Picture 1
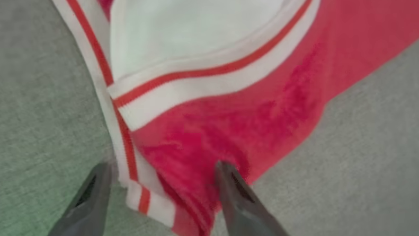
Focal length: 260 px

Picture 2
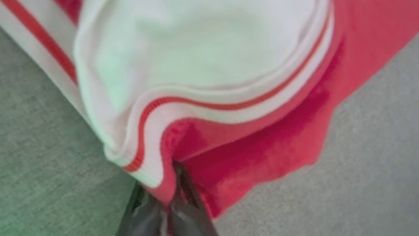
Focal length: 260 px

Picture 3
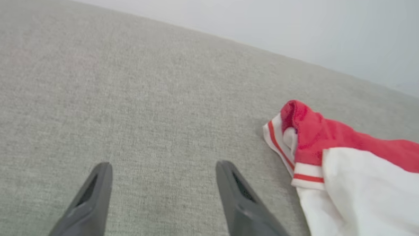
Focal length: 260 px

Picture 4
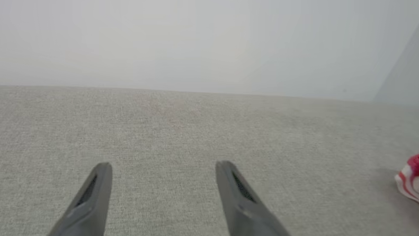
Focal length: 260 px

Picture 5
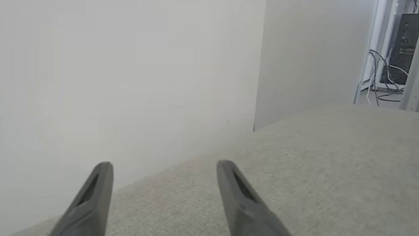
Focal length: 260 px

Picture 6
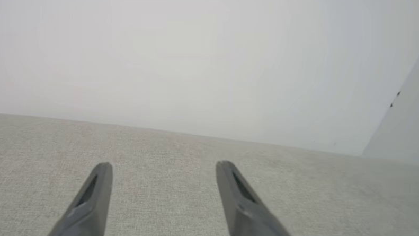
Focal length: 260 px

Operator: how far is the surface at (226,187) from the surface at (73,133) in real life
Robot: 0.380 m
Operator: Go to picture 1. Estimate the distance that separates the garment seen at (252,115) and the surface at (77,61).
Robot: 0.090 m
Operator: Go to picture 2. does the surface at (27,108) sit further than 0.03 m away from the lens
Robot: yes
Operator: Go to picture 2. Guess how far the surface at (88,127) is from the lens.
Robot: 0.086 m
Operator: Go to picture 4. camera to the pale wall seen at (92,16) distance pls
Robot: 0.440 m
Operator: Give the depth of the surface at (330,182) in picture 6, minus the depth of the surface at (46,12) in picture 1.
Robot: 0.318 m
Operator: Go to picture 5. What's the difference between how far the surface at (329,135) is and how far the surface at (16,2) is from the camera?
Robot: 0.112 m
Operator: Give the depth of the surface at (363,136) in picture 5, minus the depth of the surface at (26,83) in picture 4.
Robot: -0.107 m
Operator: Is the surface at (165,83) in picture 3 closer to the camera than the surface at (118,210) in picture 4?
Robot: no
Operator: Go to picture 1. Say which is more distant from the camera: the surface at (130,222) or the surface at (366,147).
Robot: the surface at (366,147)
